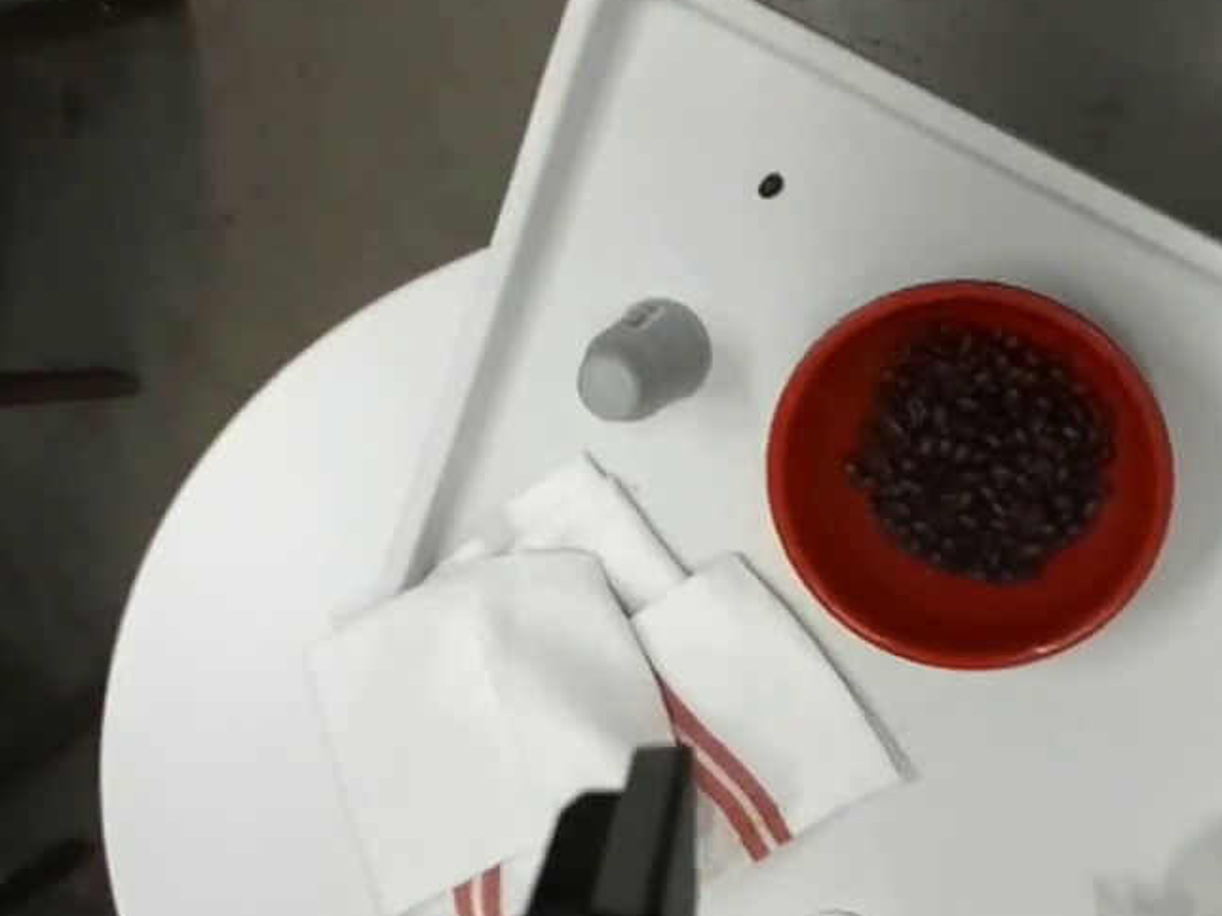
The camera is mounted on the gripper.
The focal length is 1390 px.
Check whether the width of the red bowl at pixel (960, 624) is under 10 inches. (Y/N) Answer: Y
What depth would a depth sensor at the camera report for the white cloth at pixel (553, 656)? Answer: 25.5 inches
What is the depth value of the red bowl at pixel (960, 624)? Answer: 23.8 inches
